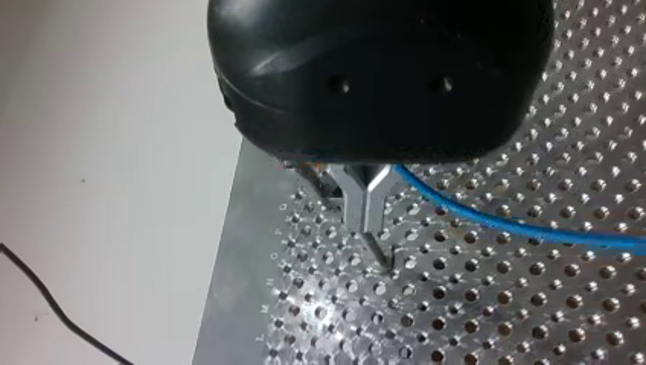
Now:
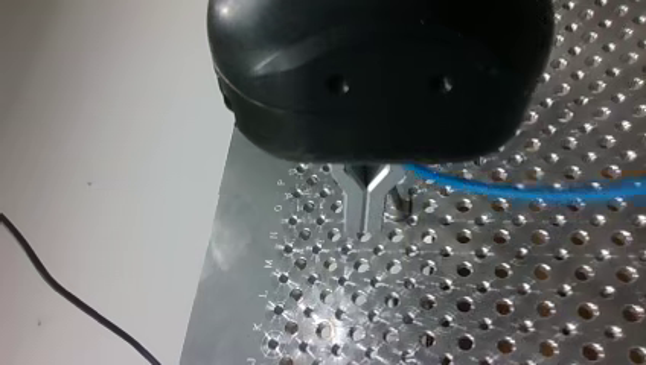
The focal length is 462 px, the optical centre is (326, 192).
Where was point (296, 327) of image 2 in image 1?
[294, 339]
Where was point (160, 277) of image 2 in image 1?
[157, 259]
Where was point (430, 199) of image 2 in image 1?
[412, 228]
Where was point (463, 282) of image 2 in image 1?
[438, 304]
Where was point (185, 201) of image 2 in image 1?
[179, 185]
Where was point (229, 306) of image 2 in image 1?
[234, 319]
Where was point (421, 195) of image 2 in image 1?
[404, 223]
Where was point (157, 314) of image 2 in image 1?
[155, 294]
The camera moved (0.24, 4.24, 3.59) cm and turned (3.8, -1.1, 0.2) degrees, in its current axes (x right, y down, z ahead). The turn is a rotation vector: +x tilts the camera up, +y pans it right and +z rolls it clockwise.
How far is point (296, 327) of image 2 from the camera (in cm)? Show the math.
Match in image 1: (294, 339)
Lens distortion: small
With the camera's turn undone = (294, 339) rotated by (-3.8, 1.1, -0.2) degrees = (303, 373)
Disparity in y = 373 - 327 = 46 px
Pixels from centre = 373 - 192 = 181 px
Depth = (focal length × move down - pixels from centre × move ahead) / disparity = (462 × 4.24 - 181 × 3.59) / 46 = (1958.88 - 649.79) / 46 = 1309.09 / 46 = 28.5 cm
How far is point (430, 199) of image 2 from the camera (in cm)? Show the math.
Match in image 1: (412, 228)
Lens distortion: small
With the camera's turn undone = (412, 228) rotated by (-3.8, 1.1, -0.2) degrees = (422, 259)
Disparity in y = 259 - 199 = 60 px
Pixels from centre = 259 - 192 = 67 px
Depth = (focal length × move down - pixels from centre × move ahead) / disparity = (462 × 4.24 - 67 × 3.59) / 60 = (1958.88 - 240.53) / 60 = 1718.35 / 60 = 28.6 cm
